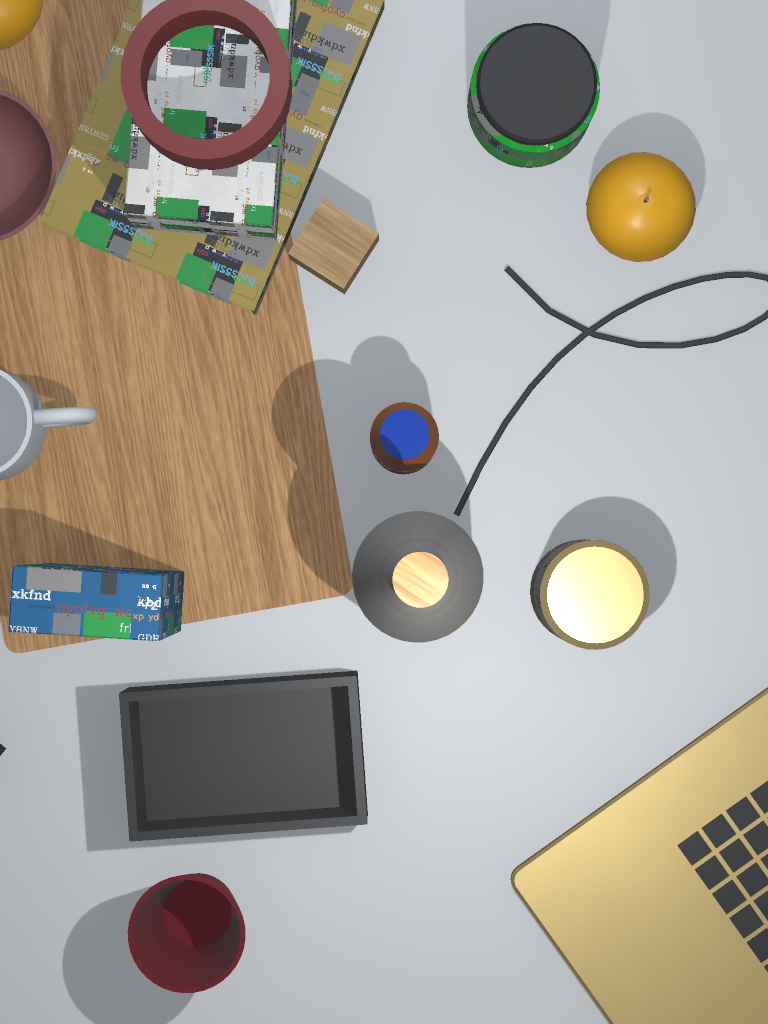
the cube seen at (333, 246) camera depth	1.75m
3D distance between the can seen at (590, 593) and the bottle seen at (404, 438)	0.15m
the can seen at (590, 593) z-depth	1.67m
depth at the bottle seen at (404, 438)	1.67m
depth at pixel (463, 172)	1.80m
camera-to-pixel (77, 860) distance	1.79m
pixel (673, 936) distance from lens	1.78m
